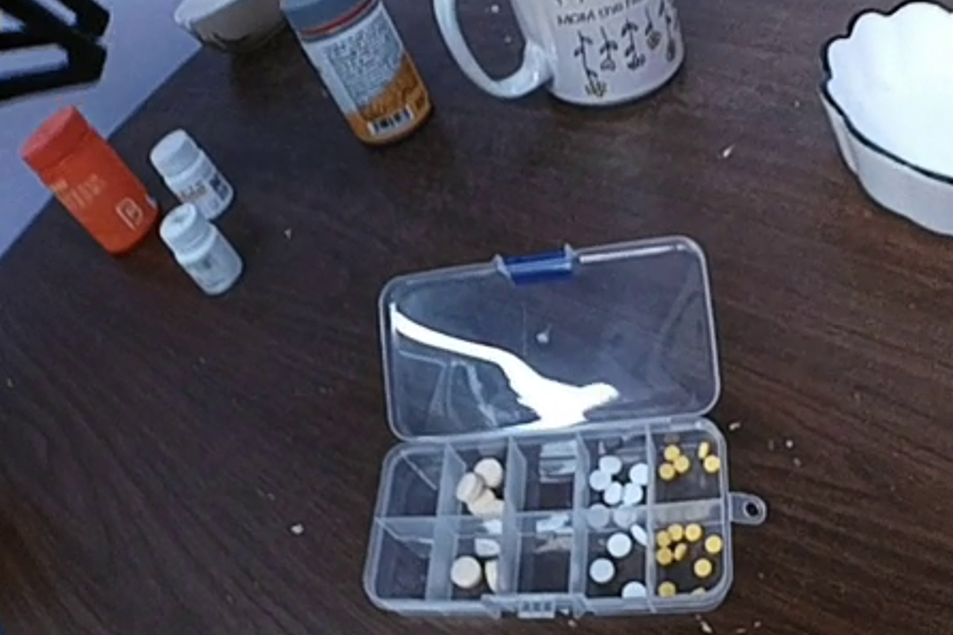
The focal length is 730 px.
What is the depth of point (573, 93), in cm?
37.4
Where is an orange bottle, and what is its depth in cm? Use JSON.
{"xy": [88, 178], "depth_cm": 44.4}
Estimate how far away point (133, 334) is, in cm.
42.8
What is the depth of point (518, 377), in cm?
27.5
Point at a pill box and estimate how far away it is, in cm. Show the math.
Location: (563, 360)
Endpoints: (554, 252), (566, 615)
Size in the image = √((566 − 554)² + (615 − 252)²) = 363 px
True size ≈ 13.2 cm
Distance = focal length × true size / size in the image = 730 × 13.2 / 363 = 26.5 cm
